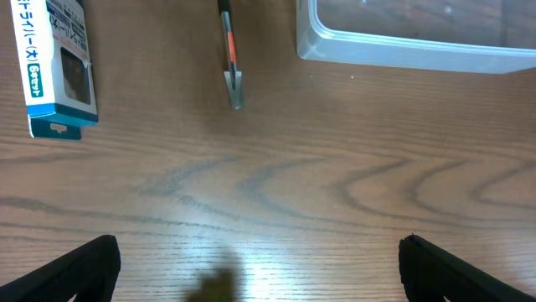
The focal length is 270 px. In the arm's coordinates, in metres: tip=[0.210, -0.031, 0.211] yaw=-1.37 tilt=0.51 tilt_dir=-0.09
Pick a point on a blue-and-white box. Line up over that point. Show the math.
Blue-and-white box: pixel (54, 61)
Going straight down, the gripper lands at: (238, 185)
Offset right in the picture ≈ -0.157 m
Offset up in the picture ≈ 0.108 m
Picture right, in the arm's axes = (cos(yaw), sin(yaw)) = (cos(-1.37), sin(-1.37)) = (0.199, -0.980)
Picture up, in the arm's axes = (-sin(yaw), cos(yaw)) = (0.980, 0.199)
Move = offset right × picture right + offset up × picture up = -0.157 × (0.199, -0.980) + 0.108 × (0.980, 0.199) = (0.075, 0.175) m
New position = tip + move = (0.210, -0.031) + (0.075, 0.175) = (0.285, 0.144) m
Distance to move = √(0.075² + 0.175²) = 0.190 m
Lined up before the move (within 0.02 m)? 0.190 ≥ 0.02, so no
